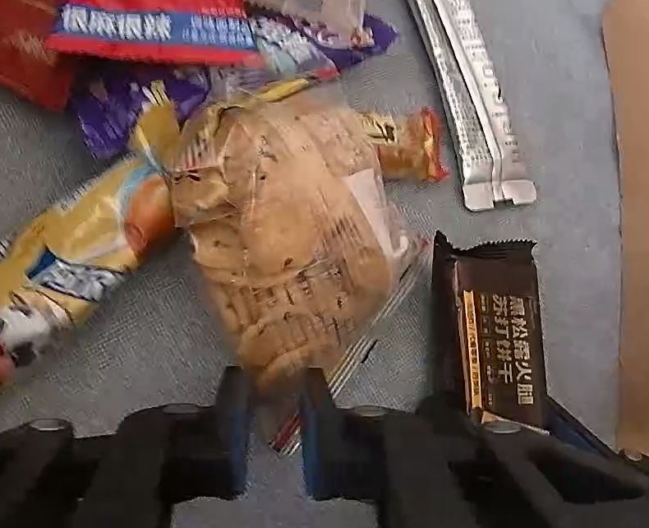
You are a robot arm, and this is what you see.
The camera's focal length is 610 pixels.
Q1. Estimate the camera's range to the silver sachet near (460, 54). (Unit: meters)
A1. about 0.248 m

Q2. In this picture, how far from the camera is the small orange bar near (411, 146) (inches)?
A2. about 8.5 in

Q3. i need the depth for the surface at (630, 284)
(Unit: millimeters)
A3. about 263 mm

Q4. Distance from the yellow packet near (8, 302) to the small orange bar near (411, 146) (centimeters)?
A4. about 14.4 cm

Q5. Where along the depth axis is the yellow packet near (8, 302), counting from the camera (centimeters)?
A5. about 13.8 cm

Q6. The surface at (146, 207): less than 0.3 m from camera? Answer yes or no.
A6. yes

